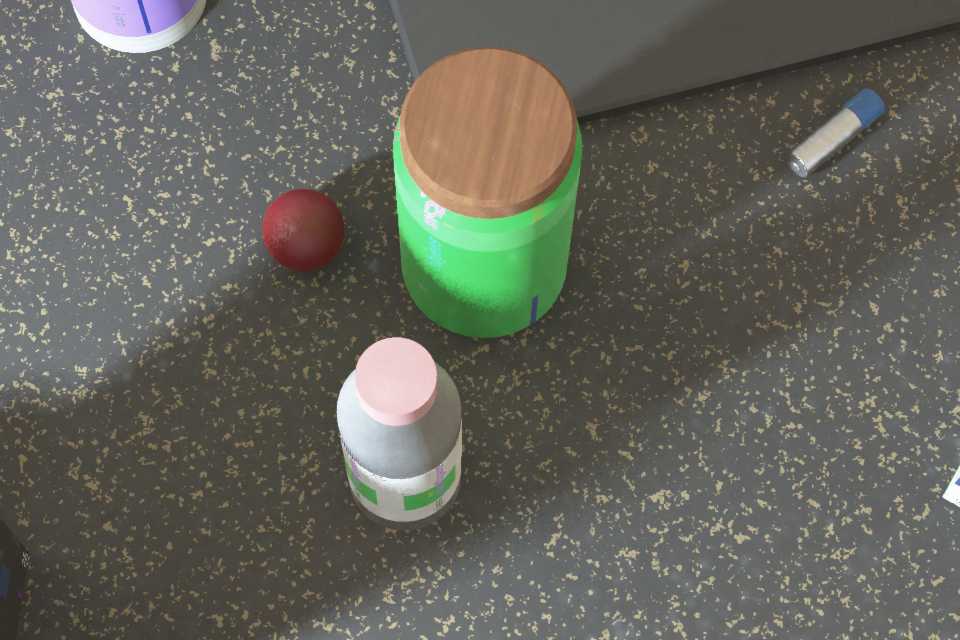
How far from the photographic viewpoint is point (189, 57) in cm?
91.7

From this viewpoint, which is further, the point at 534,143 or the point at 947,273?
the point at 947,273

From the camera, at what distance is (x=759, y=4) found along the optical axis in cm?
91.6

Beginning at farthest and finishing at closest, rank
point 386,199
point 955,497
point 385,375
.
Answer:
point 386,199, point 955,497, point 385,375

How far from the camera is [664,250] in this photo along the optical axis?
885mm

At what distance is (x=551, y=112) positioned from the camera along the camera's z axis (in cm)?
75.1

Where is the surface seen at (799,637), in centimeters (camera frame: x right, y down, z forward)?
(13.3, 13.2, 82.3)

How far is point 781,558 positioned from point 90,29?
0.394m

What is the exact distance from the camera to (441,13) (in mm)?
912

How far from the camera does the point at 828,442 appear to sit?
0.854 metres

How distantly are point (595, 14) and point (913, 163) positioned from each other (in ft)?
0.527

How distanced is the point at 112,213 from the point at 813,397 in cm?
32.2

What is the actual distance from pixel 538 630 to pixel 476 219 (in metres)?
0.184

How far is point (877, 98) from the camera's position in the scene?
0.897m

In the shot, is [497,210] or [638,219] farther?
[638,219]

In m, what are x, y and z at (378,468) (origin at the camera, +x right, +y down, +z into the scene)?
(-0.039, 0.057, 0.755)

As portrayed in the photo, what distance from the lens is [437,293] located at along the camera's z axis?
0.830 metres
